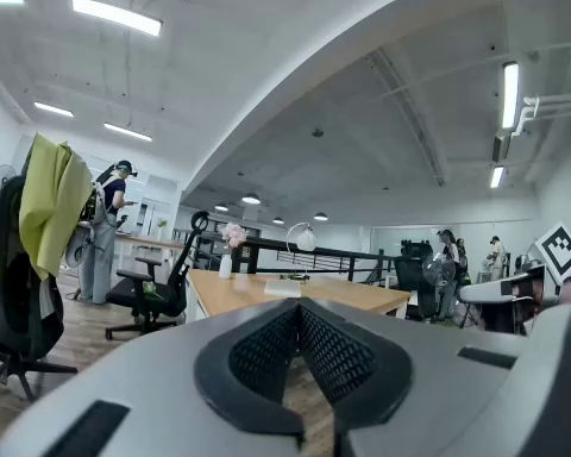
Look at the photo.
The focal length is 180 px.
- larger camera distance point [337, 155] or point [364, 227]: Point [364, 227].
- estimated depth of point [353, 187]: 540cm.
- est. distance point [364, 227] to point [337, 155]: 303cm.
- front-most of point [340, 219], point [182, 187]: Point [182, 187].
- point [182, 187] distance from point [340, 219]: 516cm.
- farther item, point [391, 61] vs point [440, 193]: Point [440, 193].
